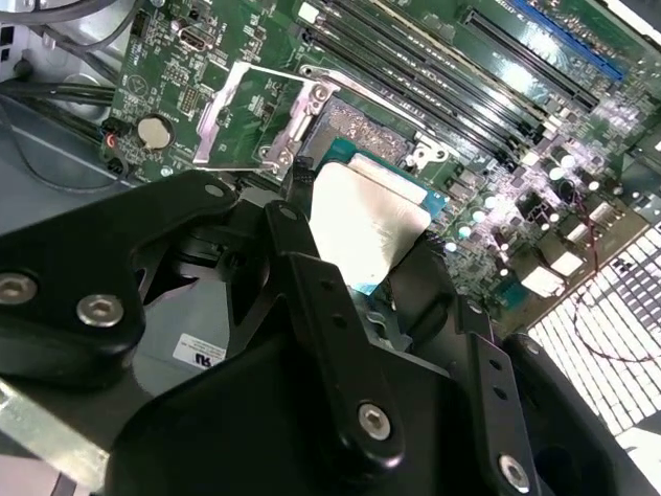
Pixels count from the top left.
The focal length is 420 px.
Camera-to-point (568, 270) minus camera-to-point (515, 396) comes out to 18.2 centimetres.
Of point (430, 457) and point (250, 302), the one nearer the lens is point (430, 457).
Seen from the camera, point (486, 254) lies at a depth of 29.7 centimetres.
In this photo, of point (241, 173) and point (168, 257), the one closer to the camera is point (168, 257).
